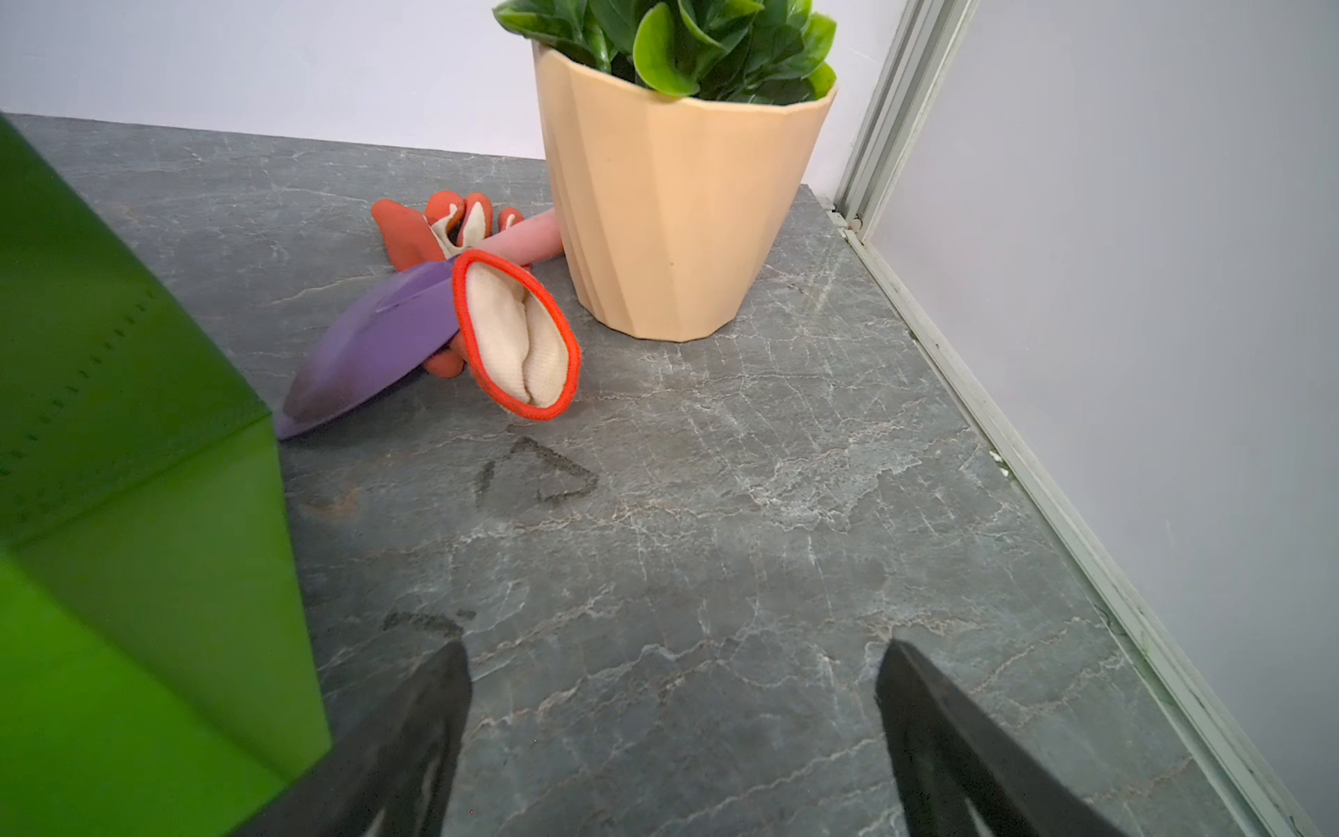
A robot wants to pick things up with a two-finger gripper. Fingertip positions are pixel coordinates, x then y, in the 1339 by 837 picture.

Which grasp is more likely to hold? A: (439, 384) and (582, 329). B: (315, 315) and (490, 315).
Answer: A

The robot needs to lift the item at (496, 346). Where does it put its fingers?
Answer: [[437, 342], [598, 364]]

